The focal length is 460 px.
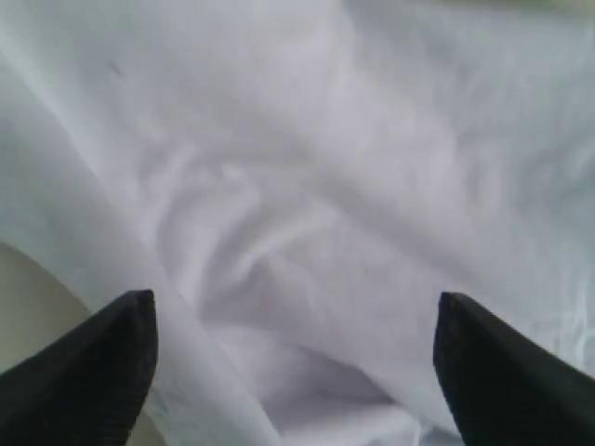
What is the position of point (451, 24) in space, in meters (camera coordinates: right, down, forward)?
(0.065, -0.074, 0.192)

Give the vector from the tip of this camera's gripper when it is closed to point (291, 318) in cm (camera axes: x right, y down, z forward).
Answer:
(-0.4, 2.4, 10.0)

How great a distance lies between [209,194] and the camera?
193 millimetres

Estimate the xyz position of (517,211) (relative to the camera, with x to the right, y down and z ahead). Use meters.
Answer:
(0.107, 0.004, 0.224)

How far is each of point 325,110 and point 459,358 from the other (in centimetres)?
11.7

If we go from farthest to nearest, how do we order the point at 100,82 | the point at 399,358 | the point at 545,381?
the point at 399,358 → the point at 100,82 → the point at 545,381

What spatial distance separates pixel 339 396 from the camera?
23.9 cm

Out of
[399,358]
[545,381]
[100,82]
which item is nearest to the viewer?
[545,381]

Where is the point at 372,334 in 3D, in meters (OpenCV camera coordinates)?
(0.038, 0.066, 0.230)

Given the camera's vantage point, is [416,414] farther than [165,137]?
Yes

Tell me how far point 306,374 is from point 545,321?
13.2cm

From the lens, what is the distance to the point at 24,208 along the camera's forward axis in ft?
0.590

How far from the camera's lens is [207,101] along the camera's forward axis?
7.15 inches

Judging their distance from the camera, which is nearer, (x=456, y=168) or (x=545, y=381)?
(x=545, y=381)

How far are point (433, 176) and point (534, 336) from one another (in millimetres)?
116

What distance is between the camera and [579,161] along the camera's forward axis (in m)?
0.222

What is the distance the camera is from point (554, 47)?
8.02 inches

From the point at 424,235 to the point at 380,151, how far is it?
4.8 centimetres

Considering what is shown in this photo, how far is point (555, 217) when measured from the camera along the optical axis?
22.8cm

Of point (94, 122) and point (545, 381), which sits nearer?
point (545, 381)

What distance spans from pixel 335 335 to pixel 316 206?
68mm

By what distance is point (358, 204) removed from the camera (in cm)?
20.8

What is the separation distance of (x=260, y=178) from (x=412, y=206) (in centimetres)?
7.2

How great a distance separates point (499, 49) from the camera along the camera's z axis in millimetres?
199

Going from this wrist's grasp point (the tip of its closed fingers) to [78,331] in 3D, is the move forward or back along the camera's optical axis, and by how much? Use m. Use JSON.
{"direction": "back", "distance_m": 0.027}

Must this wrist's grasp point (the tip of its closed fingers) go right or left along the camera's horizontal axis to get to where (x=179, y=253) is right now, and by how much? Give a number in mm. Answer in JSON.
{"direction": "left", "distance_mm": 52}

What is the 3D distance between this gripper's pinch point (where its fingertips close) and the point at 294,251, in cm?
9.1
